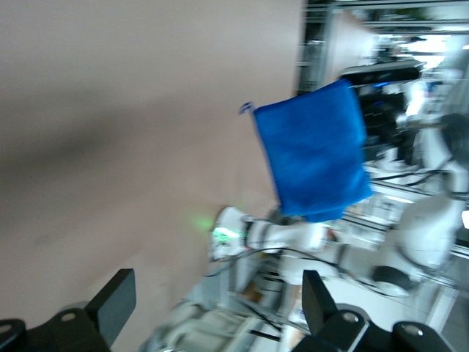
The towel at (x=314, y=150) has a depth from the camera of 27cm.
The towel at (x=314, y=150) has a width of 9cm.
